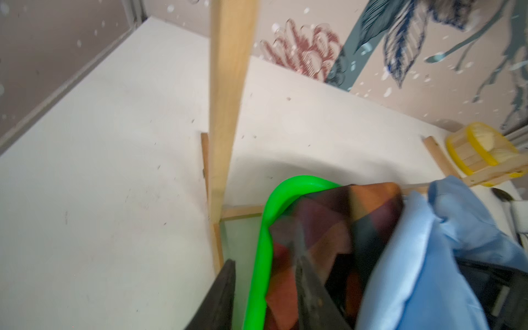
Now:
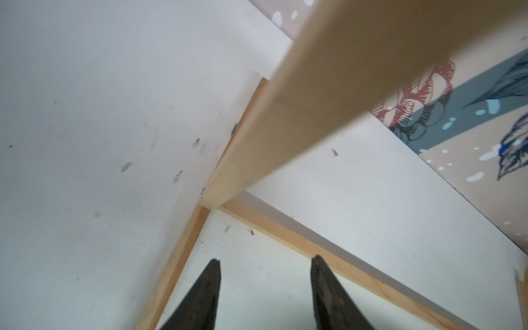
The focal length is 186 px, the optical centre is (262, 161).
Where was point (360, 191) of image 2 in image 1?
[309, 113]
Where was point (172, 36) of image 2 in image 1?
[190, 68]
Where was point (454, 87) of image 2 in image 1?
[342, 45]
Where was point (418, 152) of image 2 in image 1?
[348, 90]
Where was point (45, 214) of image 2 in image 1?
[172, 139]
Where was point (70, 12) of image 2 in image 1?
[148, 71]
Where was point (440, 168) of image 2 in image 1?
[365, 95]
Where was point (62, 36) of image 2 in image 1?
[149, 81]
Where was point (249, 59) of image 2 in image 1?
hidden
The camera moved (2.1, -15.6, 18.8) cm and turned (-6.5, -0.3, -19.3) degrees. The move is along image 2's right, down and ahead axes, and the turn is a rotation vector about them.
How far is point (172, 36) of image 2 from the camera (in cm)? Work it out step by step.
In image 1: (190, 68)
Lens distortion: small, but non-square pixels can throw off triangulation
Estimated depth ≈ 20.7 cm
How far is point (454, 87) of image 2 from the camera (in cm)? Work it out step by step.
In image 1: (342, 45)
Lens distortion: small, but non-square pixels can throw off triangulation
Estimated depth ≈ 28.7 cm
